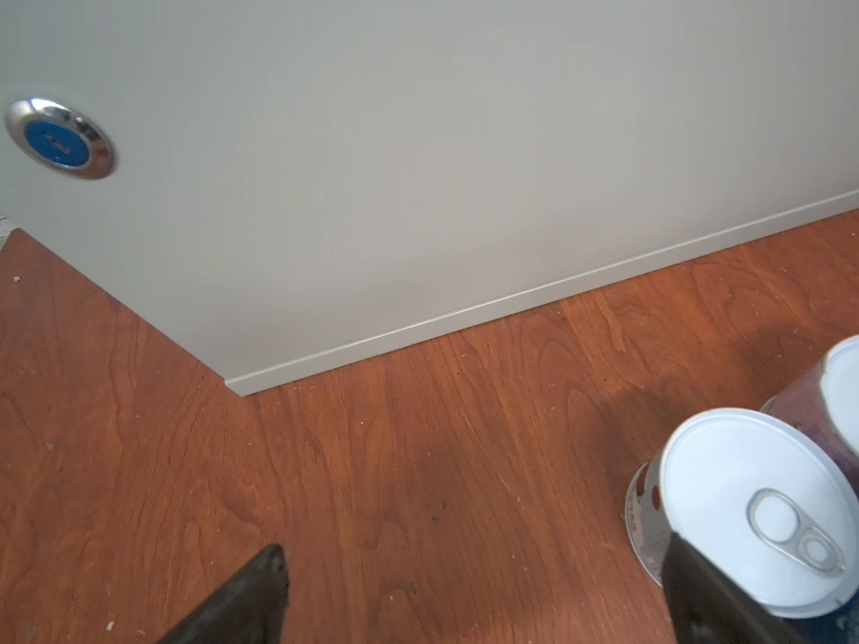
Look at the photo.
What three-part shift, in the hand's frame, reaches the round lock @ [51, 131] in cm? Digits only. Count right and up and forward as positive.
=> (-14.4, +9.0, +8.9)
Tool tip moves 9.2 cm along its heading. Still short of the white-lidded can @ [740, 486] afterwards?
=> No.
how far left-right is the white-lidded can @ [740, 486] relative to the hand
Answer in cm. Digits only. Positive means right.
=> +11.2
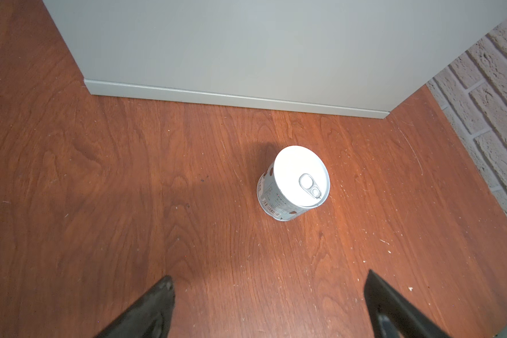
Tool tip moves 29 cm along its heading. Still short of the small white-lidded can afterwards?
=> No.
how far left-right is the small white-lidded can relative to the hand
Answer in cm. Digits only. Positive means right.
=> +2.9
